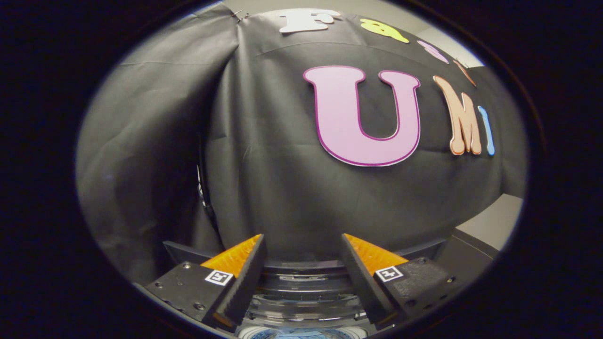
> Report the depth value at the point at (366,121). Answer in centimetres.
about 28.5 cm
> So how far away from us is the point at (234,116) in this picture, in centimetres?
about 27.9 cm
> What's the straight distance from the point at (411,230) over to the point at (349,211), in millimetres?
about 207 mm
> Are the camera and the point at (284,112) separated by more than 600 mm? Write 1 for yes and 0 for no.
0
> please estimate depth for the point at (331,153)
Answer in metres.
about 0.305 m
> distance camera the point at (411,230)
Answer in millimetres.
about 320 mm
